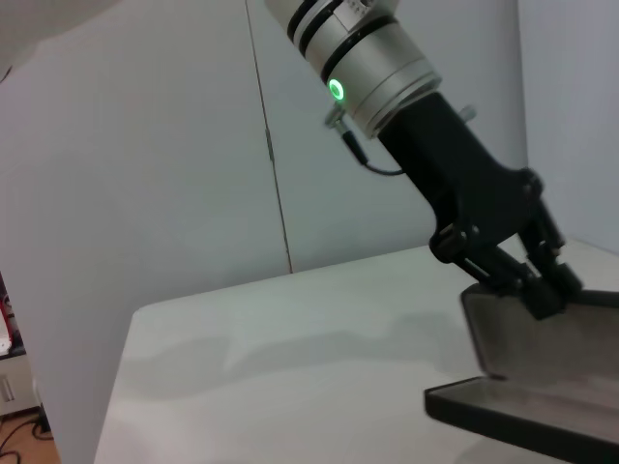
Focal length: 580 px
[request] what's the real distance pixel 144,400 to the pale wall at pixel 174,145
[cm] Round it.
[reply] approx 36 cm
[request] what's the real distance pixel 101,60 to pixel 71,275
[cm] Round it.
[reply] approx 29 cm
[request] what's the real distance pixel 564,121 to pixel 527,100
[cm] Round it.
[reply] approx 8 cm
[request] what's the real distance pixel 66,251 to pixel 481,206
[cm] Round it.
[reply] approx 64 cm
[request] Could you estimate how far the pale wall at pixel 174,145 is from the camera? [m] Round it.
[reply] Its depth is about 0.78 m.
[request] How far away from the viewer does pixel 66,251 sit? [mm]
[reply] Somewhere near 806 mm.
